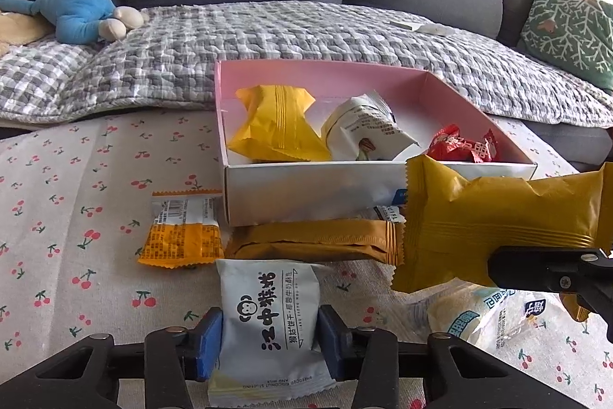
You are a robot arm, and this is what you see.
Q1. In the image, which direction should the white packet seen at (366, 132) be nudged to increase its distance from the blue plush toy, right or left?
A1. right

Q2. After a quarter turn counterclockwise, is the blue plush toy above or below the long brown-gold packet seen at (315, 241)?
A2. below

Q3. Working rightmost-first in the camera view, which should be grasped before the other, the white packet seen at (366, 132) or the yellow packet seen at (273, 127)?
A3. the white packet

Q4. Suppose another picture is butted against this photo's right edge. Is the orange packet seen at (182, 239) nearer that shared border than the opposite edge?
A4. no

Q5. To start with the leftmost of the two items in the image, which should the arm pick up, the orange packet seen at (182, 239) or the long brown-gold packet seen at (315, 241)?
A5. the orange packet

